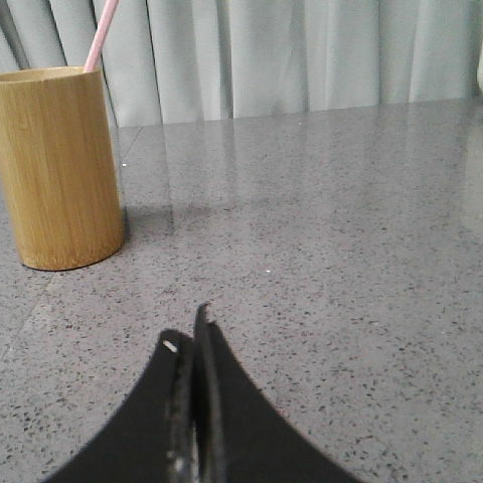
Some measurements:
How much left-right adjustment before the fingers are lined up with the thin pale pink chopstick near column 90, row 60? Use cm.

6.6 cm left

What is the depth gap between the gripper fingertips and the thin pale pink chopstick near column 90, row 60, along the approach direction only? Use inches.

9.9 in

